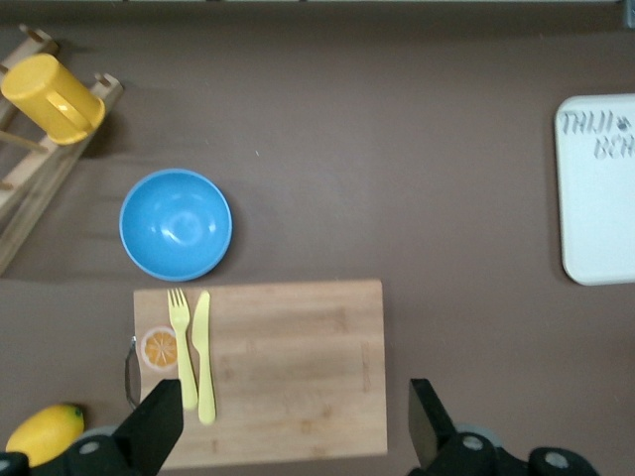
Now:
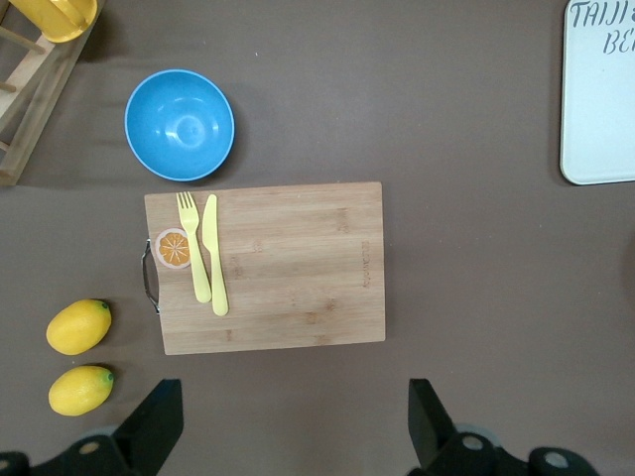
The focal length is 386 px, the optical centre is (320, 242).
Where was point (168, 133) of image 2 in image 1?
[163, 230]
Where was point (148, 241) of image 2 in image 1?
[133, 340]
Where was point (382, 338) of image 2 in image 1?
[384, 449]
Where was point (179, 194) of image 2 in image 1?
[170, 291]
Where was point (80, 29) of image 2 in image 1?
[85, 131]
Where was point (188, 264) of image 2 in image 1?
[174, 365]
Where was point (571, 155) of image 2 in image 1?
[572, 254]
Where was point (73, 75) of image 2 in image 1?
[74, 171]
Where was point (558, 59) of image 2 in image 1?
[551, 161]
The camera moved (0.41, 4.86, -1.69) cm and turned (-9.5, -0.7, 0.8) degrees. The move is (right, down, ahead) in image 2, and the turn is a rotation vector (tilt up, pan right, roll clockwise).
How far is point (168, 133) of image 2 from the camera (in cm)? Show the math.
Same point in image 1: (163, 230)
Lens distortion: small
Without the rotation = (163, 230) rotated by (9.5, 0.7, -0.8) degrees = (165, 167)
Shift in y = 167 - 133 = 34 px
Pixels from centre = 167 - 242 = -75 px
Depth = (focal length × move down - pixels from centre × move ahead) / shift = (386 × 4.86 - (-75) × (-1.69)) / 34 = (1875.96 - 126.75) / 34 = 1749.21 / 34 = 51.4 cm
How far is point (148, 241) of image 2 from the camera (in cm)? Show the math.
Same point in image 1: (133, 340)
Lens distortion: small
Without the rotation = (133, 340) rotated by (9.5, 0.7, -0.8) degrees = (145, 276)
Shift in y = 276 - 241 = 35 px
Pixels from centre = 276 - 242 = 34 px
Depth = (focal length × move down - pixels from centre × move ahead) / shift = (386 × 4.86 - 34 × (-1.69)) / 35 = (1875.96 - (-57.46)) / 35 = 1933.42 / 35 = 55.2 cm
